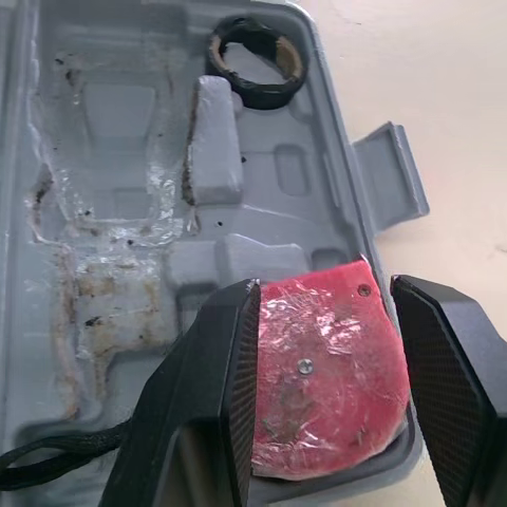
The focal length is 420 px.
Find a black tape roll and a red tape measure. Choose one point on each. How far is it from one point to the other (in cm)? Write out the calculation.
Black tape roll: pixel (256, 53), depth ≈ 18.4 cm
Red tape measure: pixel (329, 380), depth ≈ 12.2 cm
Offset in the image plane ≈ 12.9 cm
Depth offset = 18.4 - 12.2 = 6.2 cm
Total distance = sqrt(offset in the image plane^2 + depth offset^2) = sqrt(12.9^2 + 6.2^2) = 14.3 cm
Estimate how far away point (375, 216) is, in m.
0.158
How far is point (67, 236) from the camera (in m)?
0.134
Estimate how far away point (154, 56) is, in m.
0.171
